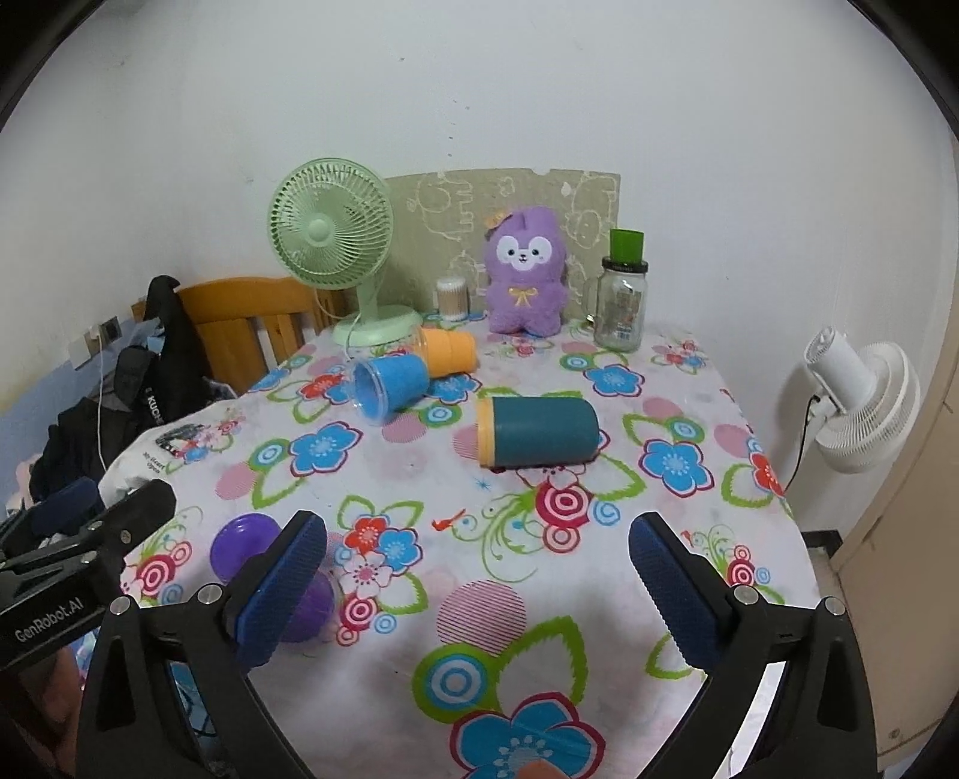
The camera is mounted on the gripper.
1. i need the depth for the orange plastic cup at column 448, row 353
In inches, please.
Maybe 18.1 in.
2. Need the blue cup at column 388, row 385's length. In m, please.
It comes to about 0.095 m.
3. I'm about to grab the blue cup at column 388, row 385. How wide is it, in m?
Maybe 0.063 m.
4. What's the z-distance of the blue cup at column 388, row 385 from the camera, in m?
Roughly 0.383 m from the viewpoint.
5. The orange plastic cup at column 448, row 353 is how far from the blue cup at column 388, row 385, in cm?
About 10.6 cm, straight-line.
